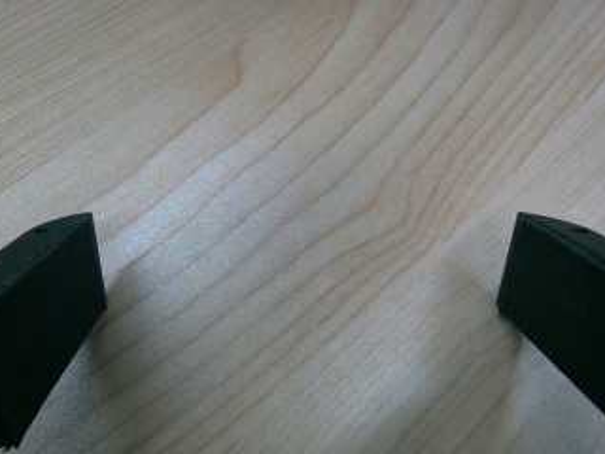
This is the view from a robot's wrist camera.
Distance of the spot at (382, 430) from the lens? It's roughly 9 centimetres from the lens.
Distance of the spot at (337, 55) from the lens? It's roughly 13 centimetres from the lens.
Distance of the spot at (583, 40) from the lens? It's roughly 14 centimetres from the lens.
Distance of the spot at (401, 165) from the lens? It's roughly 12 centimetres from the lens.
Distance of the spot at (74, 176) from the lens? It's roughly 11 centimetres from the lens.
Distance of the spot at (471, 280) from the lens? It's roughly 10 centimetres from the lens.
